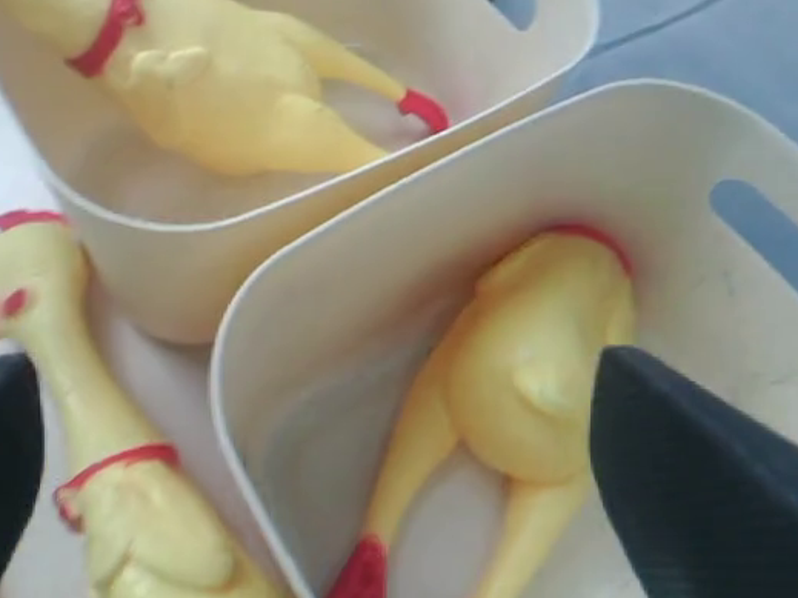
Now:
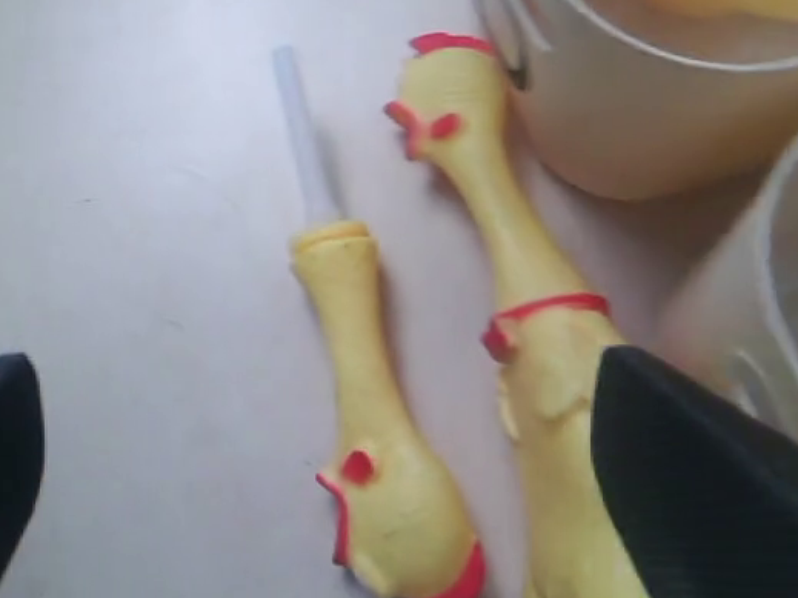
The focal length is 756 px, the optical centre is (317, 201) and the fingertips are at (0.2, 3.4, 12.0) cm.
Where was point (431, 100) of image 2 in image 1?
[3, 278]
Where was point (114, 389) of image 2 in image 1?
out of view
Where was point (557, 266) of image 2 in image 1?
[122, 424]
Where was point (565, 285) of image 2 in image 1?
[125, 442]
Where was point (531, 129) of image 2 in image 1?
[109, 289]
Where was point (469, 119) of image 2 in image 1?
[40, 291]
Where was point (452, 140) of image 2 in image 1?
[24, 315]
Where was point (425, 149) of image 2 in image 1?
out of view
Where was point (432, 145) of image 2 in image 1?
[5, 323]
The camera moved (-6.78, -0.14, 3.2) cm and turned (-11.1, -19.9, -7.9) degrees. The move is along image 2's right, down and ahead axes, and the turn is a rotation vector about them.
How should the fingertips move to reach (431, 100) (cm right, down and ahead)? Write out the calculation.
Same point in image 1: (3, 278)
Lens distortion: small
Without the rotation = (3, 278) rotated by (11.1, 19.9, 7.9) degrees = (284, 106)
Shift in x = 284 - 431 = -147 px
Pixels from centre = 284 - 317 = -33 px
Depth = (focal length * move right - pixels from centre * move ahead) / shift = (756 * (-6.78) - (-33) * 3.2) / (-147) = (-5125.68 - (-105.6)) / (-147) = -5020.08 / (-147) = 34.2 cm
Right of the camera = (x - centre x) * depth / focal length = (431 - 317) * 34.2 / 756 = 5.2 cm
Down from the camera = (y - centre y) * depth / focal length = (100 - 201) * 34.2 / 756 = -4.6 cm
From the fingertips = (right, down, depth) - fingertips = (5.2, -4.6, 34.2) - (0.2, 3.4, 12.0) = (5.0, -8.0, 22.2) cm
Between the fingers? no
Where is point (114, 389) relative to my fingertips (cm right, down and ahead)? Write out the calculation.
Same point in image 1: out of view, so can't triangulate
Estimated depth ~ 35.6 cm
Right of the camera = (x - centre x) * depth / focal length = (114 - 317) * 35.6 / 756 = -9.6 cm
Down from the camera = (y - centre y) * depth / focal length = (389 - 201) * 35.6 / 756 = 8.9 cm
From the fingertips = (right, down, depth) - fingertips = (-9.6, 8.9, 35.6) - (0.2, 3.4, 12.0) = (-9.8, 5.5, 23.6) cm
Between the fingers? no
